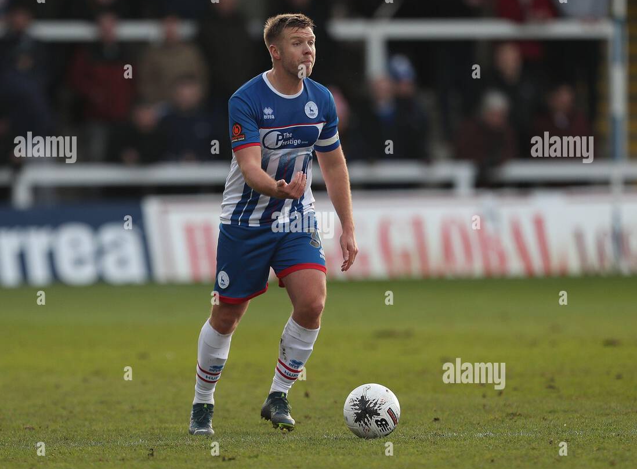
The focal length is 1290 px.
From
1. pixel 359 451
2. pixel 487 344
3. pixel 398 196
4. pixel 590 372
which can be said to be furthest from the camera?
pixel 398 196

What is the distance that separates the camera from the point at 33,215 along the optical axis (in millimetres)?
17334

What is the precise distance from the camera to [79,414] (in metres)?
8.38

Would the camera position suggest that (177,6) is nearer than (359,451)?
No

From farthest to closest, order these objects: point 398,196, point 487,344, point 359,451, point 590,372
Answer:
point 398,196
point 487,344
point 590,372
point 359,451

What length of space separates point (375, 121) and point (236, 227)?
1143cm

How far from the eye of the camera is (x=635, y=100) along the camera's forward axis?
23964mm

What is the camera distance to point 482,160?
63.0ft

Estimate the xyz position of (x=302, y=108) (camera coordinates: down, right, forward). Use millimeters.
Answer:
(-731, -93, 7540)

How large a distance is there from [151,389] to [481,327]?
448 centimetres

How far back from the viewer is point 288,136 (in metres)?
7.54

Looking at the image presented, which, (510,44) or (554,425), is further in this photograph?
(510,44)

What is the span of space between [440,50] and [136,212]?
610 centimetres

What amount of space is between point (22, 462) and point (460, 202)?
39.4 feet

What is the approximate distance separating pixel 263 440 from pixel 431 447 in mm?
979

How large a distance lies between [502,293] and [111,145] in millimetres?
6185

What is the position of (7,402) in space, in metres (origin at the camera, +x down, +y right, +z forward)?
(1.17, -2.17, 8.98)

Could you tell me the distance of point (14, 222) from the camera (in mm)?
17299

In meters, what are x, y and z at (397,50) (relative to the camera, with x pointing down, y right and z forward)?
(-3.03, 1.30, 21.37)

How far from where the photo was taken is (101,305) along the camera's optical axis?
15.4 meters

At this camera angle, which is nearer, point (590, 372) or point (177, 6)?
point (590, 372)

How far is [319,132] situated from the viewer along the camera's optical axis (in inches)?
302

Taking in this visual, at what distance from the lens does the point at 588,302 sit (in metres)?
15.0
